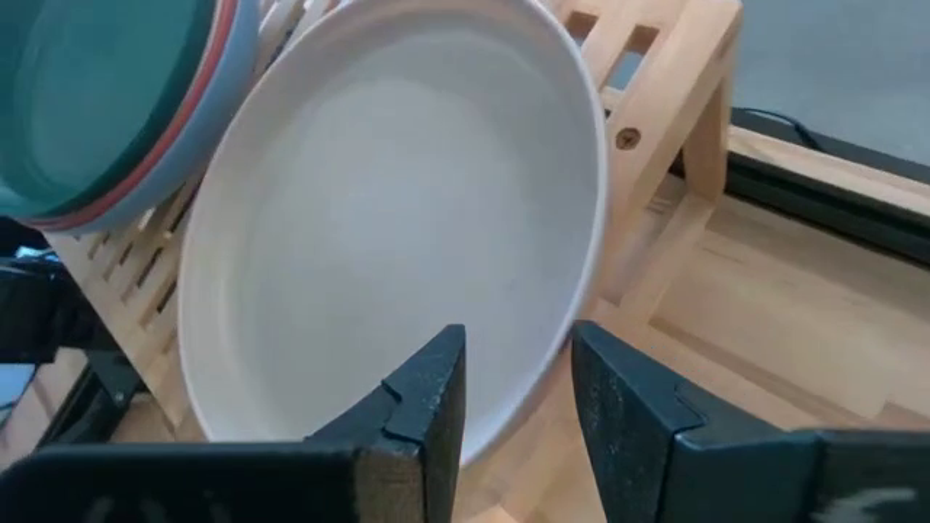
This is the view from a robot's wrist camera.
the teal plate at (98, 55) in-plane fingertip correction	Left 0.221 m / up 0.072 m
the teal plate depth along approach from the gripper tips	0.188 m
